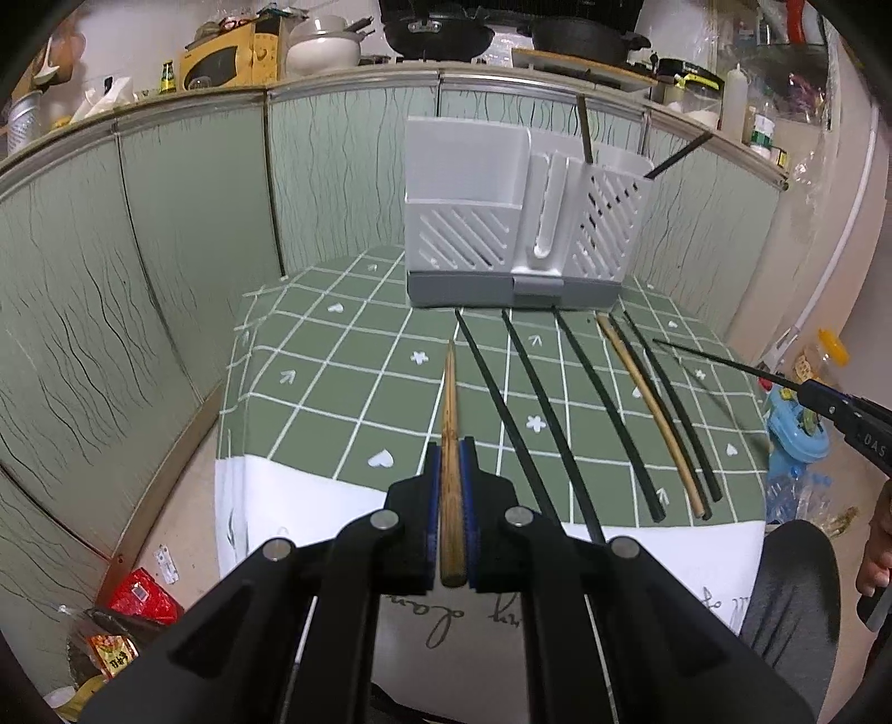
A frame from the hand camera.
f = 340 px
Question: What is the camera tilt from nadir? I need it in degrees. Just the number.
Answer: 49

